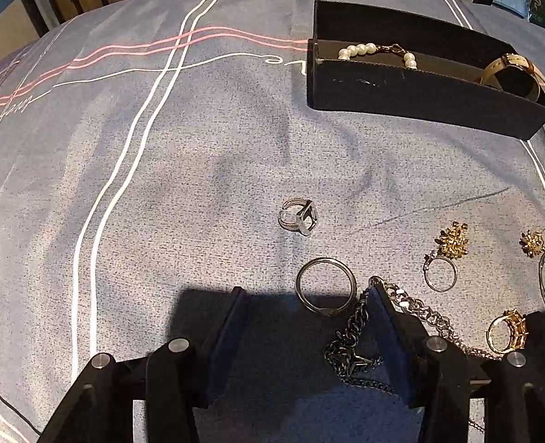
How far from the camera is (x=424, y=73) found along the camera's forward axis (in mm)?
134

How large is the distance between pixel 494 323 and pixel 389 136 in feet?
0.429

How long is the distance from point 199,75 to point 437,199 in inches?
7.53

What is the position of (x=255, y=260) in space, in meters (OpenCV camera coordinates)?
(-0.009, 0.019, 0.136)

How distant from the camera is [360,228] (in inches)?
5.52

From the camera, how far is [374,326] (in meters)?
0.103

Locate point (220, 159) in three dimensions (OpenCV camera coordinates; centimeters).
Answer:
(-3.1, -3.6, 16.2)

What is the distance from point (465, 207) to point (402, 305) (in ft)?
0.240

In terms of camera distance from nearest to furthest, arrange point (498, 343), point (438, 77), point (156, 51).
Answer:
point (498, 343) → point (438, 77) → point (156, 51)

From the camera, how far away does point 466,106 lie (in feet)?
0.486

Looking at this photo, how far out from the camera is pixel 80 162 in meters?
0.168

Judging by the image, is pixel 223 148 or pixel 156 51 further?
pixel 156 51

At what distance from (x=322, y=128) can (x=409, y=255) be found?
0.307 feet

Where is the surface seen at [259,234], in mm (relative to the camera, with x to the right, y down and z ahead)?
(-7, 7, 142)

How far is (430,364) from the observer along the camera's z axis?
0.213 ft

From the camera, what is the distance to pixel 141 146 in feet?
0.559

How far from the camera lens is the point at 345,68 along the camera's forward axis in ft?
0.464

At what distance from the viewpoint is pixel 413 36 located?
0.185 meters

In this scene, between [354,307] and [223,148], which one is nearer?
[354,307]

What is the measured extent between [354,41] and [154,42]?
191 millimetres

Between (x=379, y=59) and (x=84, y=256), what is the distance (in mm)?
259

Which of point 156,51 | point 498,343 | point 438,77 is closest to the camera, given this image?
point 498,343

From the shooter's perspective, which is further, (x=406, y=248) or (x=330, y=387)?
(x=406, y=248)
